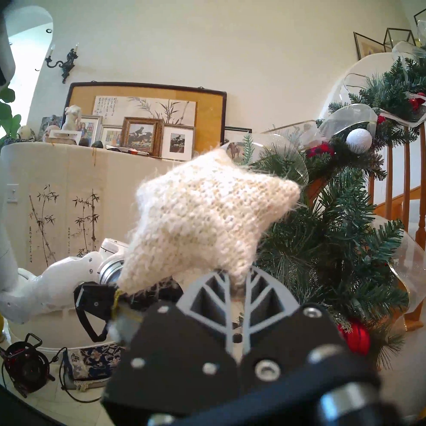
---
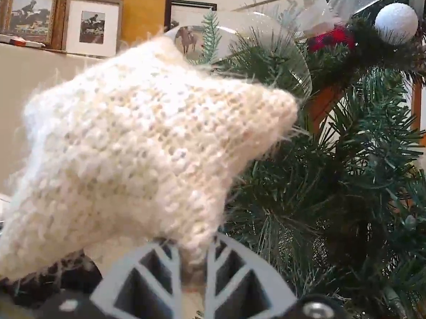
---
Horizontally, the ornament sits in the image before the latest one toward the right.
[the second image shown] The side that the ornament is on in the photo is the right.
